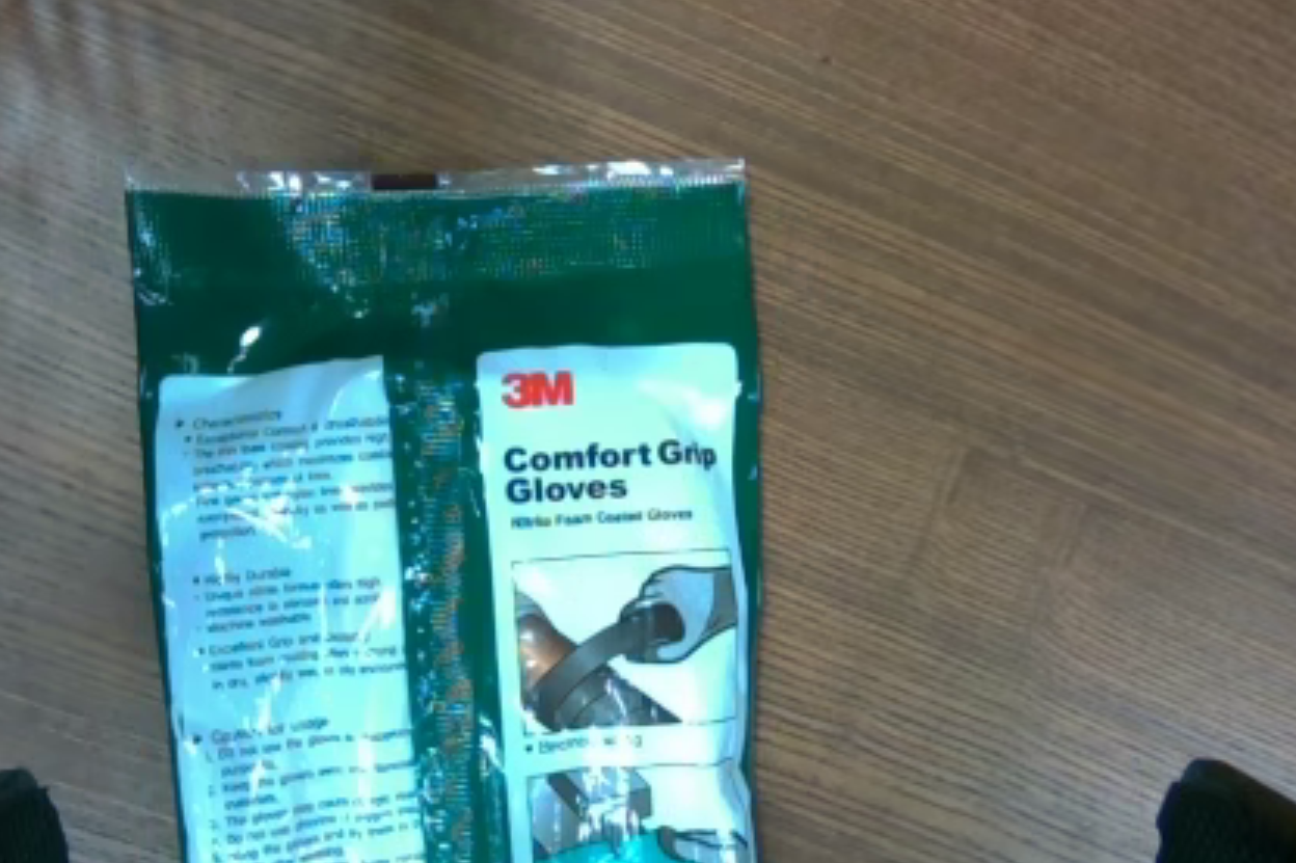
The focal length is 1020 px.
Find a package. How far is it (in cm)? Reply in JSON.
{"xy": [450, 347], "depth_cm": 22.9}
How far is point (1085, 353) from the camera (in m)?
0.267
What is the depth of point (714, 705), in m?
0.228
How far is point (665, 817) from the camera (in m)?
0.226
